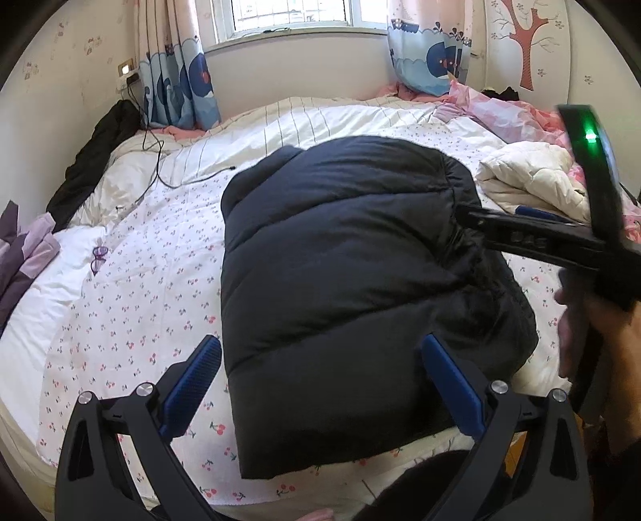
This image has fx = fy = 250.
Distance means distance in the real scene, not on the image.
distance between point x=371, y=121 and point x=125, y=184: 83.2 centimeters
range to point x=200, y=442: 17.3 centimeters
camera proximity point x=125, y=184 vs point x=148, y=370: point x=148, y=370
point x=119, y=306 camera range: 31.4 centimeters
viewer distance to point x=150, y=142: 65.0 centimeters
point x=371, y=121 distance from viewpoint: 70.7 centimeters
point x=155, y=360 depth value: 24.9 centimeters
